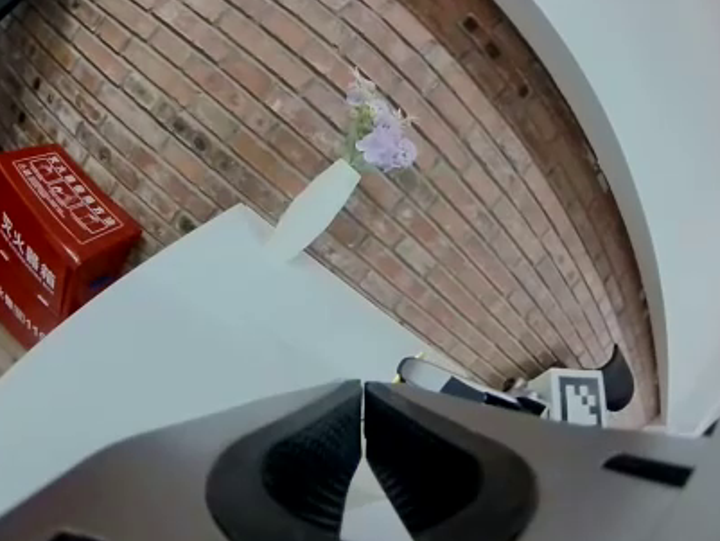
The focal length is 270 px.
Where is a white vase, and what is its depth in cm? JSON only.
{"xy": [313, 211], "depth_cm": 46.6}
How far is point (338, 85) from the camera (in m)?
0.52
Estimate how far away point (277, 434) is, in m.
0.06
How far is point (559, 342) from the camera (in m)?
0.85
